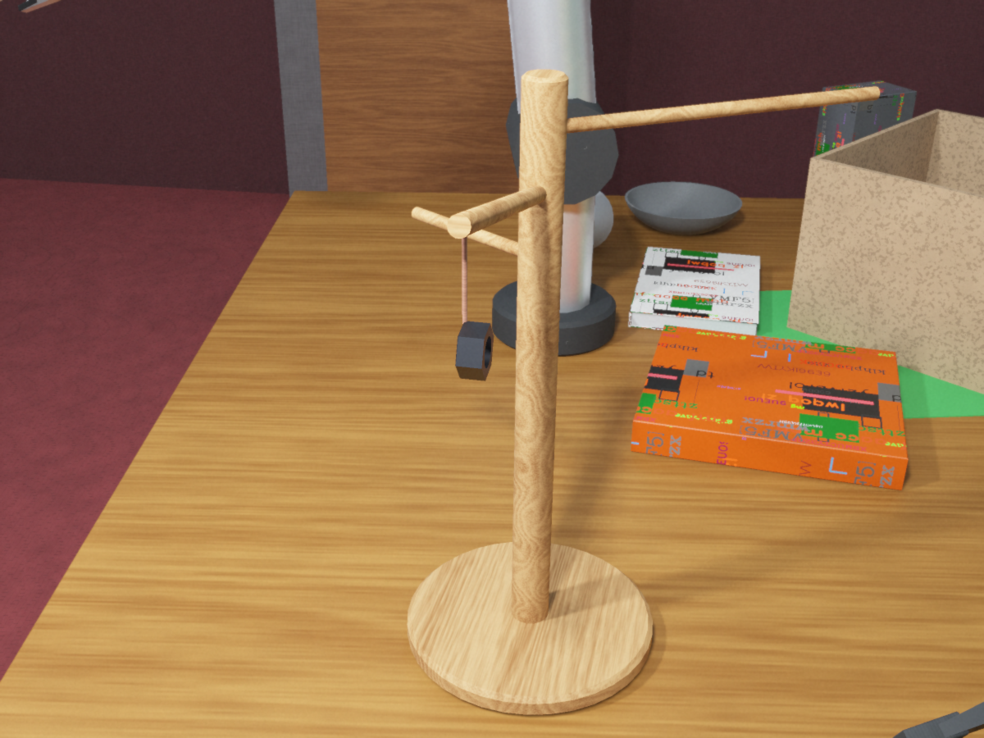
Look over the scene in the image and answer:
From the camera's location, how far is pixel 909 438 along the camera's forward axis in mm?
899

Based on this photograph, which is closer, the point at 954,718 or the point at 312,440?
the point at 954,718

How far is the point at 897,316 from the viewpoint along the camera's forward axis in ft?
3.277

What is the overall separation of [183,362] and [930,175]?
1.811 m

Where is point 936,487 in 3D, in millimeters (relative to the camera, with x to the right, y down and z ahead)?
(335, 90, 835)

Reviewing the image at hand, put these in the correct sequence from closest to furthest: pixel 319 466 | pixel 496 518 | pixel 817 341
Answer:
pixel 496 518
pixel 319 466
pixel 817 341

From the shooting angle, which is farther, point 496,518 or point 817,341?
point 817,341

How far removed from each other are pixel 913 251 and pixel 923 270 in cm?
1.9

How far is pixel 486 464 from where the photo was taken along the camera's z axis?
859 mm

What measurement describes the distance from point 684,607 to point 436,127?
2.106m

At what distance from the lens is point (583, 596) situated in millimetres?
695

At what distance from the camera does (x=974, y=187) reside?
116.7 cm

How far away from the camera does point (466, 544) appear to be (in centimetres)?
76.7

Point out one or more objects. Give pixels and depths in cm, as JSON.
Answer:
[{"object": "box", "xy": [774, 407], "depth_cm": 88.3}, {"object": "nut", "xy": [474, 350], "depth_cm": 41.1}]

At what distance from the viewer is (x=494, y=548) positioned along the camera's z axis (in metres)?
0.740

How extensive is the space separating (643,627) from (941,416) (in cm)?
40.5

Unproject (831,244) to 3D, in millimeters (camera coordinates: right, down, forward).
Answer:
(314, -115, 1022)

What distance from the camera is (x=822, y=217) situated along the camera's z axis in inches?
40.17
